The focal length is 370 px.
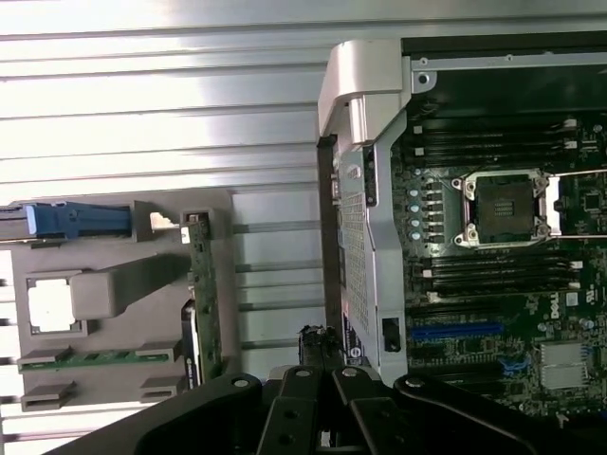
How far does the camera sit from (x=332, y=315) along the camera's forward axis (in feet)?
1.194

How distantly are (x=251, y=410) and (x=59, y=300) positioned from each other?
0.334m

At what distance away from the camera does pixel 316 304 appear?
0.378m

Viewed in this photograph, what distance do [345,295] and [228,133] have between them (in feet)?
0.639

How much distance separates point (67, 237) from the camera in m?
0.241

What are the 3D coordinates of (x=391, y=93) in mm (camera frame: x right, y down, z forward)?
(50, -78, 210)

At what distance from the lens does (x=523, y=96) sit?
291 mm

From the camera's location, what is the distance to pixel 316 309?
0.378 metres

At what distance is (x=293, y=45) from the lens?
0.369m

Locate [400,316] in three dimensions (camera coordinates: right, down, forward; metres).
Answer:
(0.056, 0.048, 0.213)

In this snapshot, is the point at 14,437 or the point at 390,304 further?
the point at 14,437

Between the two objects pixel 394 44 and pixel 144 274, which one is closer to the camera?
pixel 394 44

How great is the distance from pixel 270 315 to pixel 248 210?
0.108 m

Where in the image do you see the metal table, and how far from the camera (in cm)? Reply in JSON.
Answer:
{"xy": [143, 77], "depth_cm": 36.8}

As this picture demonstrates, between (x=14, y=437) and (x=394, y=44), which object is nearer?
(x=394, y=44)

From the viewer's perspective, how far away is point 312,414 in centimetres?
8.5

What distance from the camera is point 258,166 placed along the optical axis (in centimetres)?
37.3

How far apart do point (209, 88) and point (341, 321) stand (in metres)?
0.265
